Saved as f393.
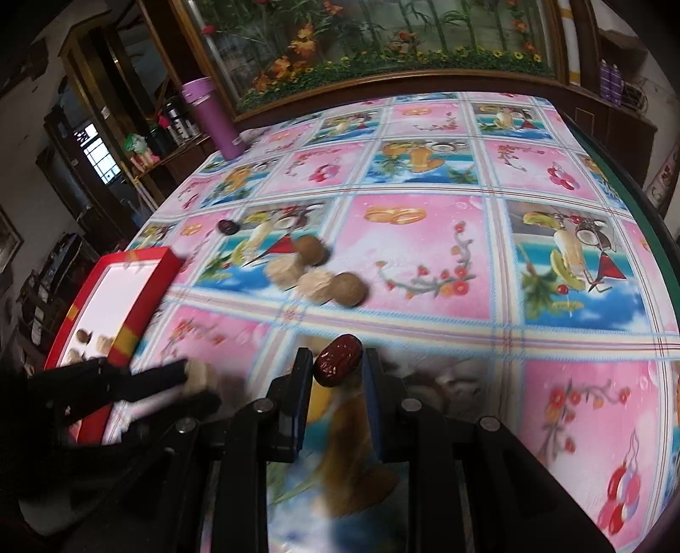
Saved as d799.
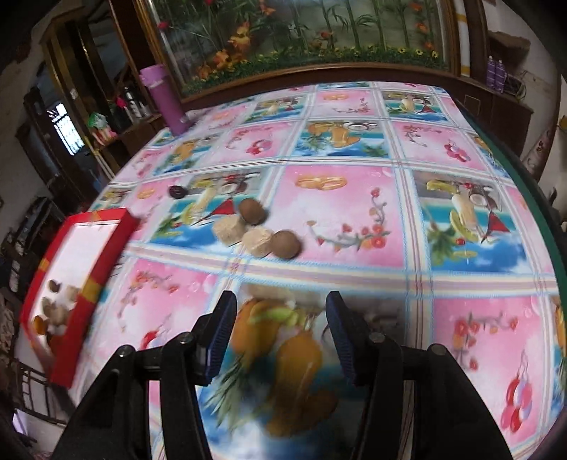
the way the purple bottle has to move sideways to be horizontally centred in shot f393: right.
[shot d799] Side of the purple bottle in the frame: left.
